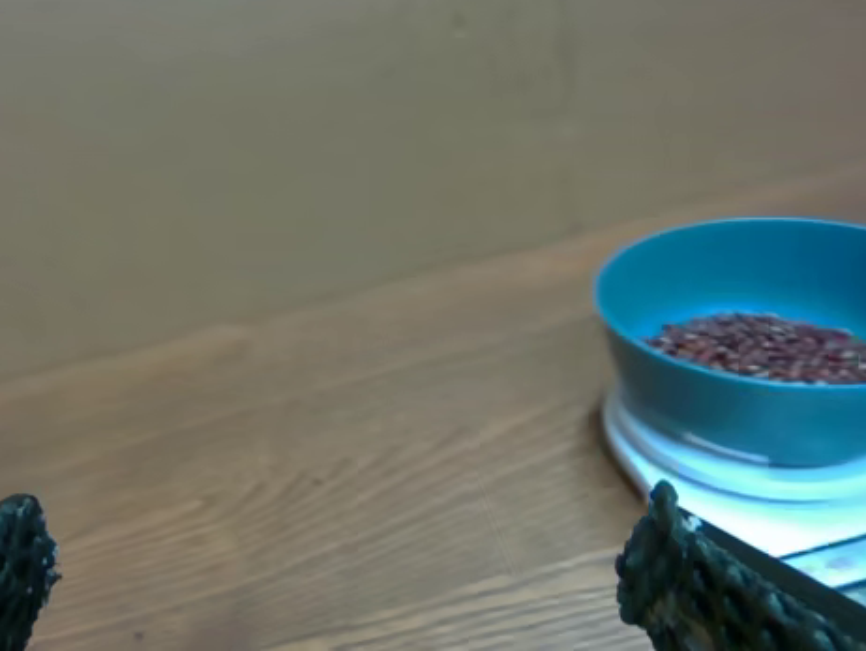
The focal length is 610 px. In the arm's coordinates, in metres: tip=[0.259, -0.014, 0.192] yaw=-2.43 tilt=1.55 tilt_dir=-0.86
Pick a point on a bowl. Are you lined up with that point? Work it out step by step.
Bowl: pixel (769, 400)
Going straight down, the gripper lands: below the picture
Gap right in the picture ≈ 0.157 m
Gap up in the picture ≈ 0.136 m
Picture right, in the arm's axes = (cos(yaw), sin(yaw)) = (cos(-2.43), sin(-2.43)) = (-0.757, -0.653)
Picture up, in the arm's axes = (-sin(yaw), cos(yaw)) = (0.653, -0.757)
Move = gap right · picture right + gap up · picture up = 0.157 · (-0.757, -0.653) + 0.136 · (0.653, -0.757) = (-0.030, -0.205) m
Target = tip + move = (0.259, -0.014) + (-0.030, -0.205) = (0.229, -0.219) m
Distance to move = √((-0.030)² + (-0.205)²) = 0.207 m
Lined up (within 0.02 m)? 0.207 ≥ 0.02, so no
